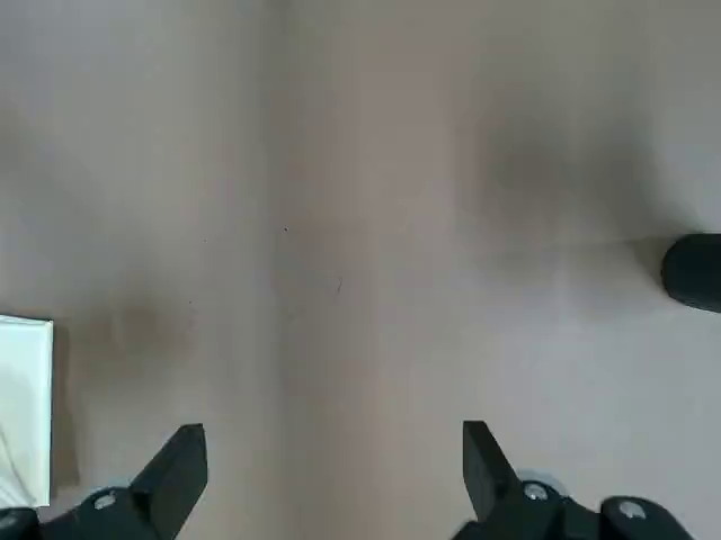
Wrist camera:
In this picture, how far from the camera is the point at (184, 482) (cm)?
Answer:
12.8
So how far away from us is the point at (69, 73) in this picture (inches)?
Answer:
20.9
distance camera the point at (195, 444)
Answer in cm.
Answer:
13.2
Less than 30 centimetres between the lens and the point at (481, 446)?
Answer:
Yes.
